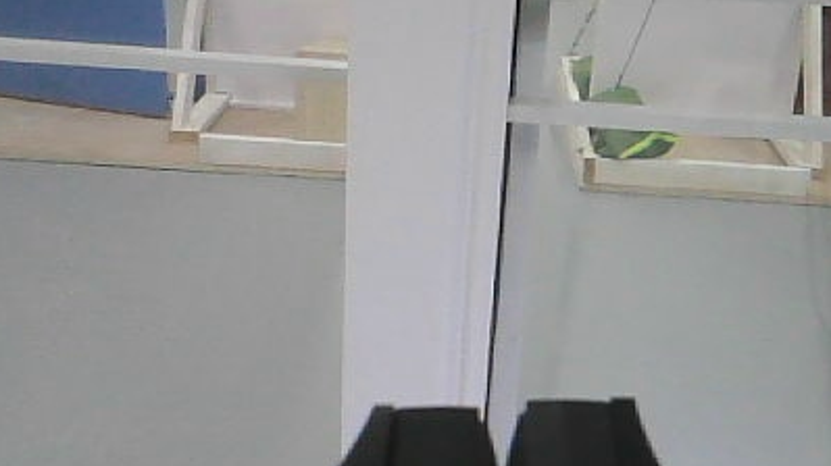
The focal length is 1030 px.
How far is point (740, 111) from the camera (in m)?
0.503
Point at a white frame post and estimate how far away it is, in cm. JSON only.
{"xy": [417, 113], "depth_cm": 48.8}
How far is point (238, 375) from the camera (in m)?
0.680
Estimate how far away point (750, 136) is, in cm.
50.9
